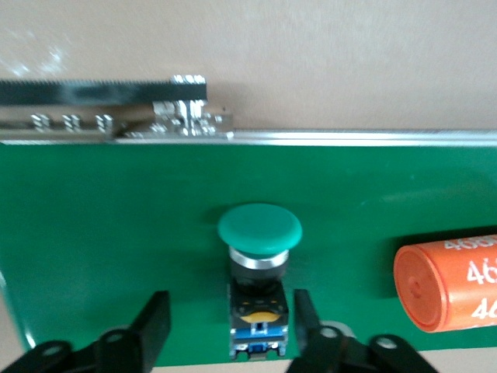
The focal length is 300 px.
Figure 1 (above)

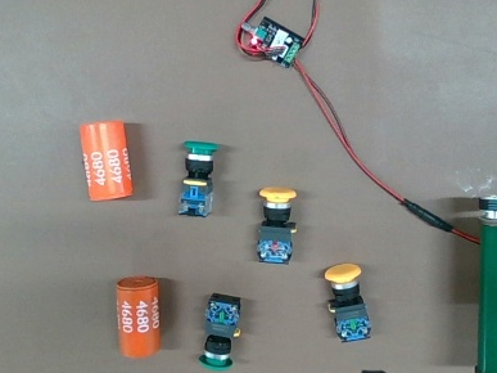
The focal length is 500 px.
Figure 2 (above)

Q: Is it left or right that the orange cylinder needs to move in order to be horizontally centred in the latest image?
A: right
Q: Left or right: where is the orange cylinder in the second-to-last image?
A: right
